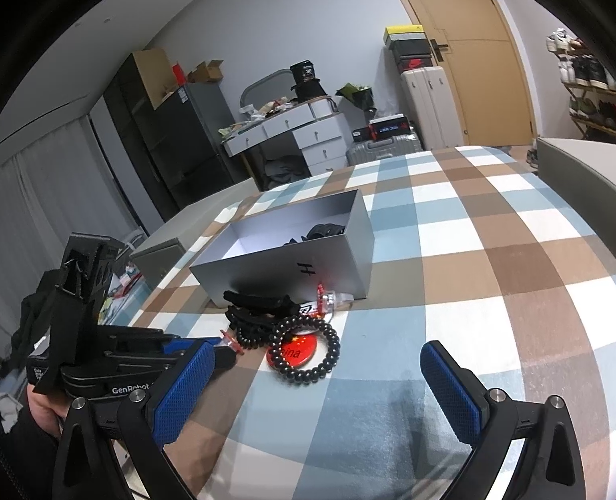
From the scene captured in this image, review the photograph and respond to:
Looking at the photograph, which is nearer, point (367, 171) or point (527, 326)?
point (527, 326)

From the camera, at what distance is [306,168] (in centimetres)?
201.2

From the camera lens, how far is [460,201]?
27.3 centimetres

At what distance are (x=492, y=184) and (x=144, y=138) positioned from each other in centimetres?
290.6

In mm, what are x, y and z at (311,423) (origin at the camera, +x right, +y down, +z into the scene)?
(1, 106, 125)

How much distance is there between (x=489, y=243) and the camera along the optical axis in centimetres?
19.1

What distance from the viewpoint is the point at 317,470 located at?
0.316ft

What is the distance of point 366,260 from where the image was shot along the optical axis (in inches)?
8.52

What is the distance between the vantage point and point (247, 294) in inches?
9.63

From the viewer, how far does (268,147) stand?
2.220 m

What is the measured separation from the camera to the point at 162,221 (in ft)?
8.779

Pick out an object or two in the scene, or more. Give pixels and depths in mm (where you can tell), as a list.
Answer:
- bracelet (306, 350)
- white dresser (304, 128): 1630 mm
- grey box (288, 260): 201 mm
- checked cloth (472, 252): 192 mm

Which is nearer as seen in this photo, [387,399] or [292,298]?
[387,399]

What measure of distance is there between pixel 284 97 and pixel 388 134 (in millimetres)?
997

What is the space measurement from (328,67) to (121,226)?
3.012m

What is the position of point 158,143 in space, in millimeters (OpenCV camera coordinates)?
(-1517, -1115, 2006)

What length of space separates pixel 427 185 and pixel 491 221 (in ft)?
0.499
